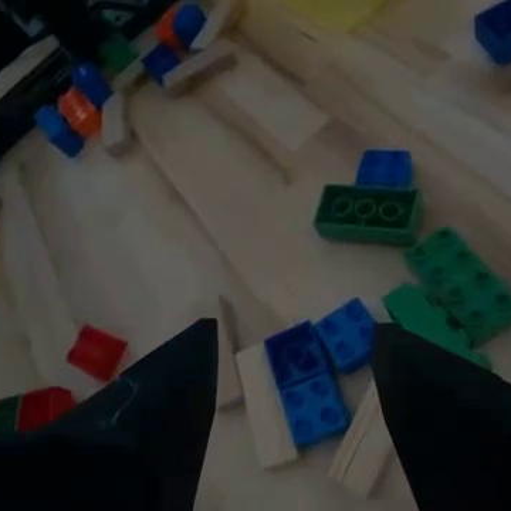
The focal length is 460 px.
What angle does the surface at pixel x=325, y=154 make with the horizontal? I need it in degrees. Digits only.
0
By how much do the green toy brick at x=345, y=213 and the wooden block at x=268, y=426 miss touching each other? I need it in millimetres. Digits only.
81
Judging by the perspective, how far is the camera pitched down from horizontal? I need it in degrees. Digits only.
54
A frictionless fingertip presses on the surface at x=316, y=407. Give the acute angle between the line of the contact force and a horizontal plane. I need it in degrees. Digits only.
87
